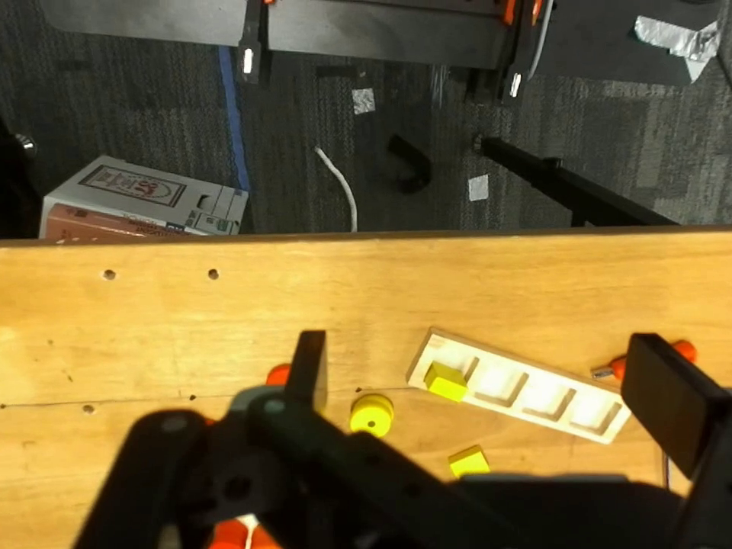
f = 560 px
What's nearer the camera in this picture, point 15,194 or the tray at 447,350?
tray at 447,350
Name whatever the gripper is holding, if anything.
Nothing, as far as can be seen.
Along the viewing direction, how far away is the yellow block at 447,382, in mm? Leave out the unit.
469
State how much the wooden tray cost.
Can't tell from the photo.
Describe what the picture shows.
A dark gripper is over a wooden table with a pale compartment tray, yellow blocks, a round yellow piece and some red-orange objects, with a box, cables and bits of tape on the grey carpet beyond.
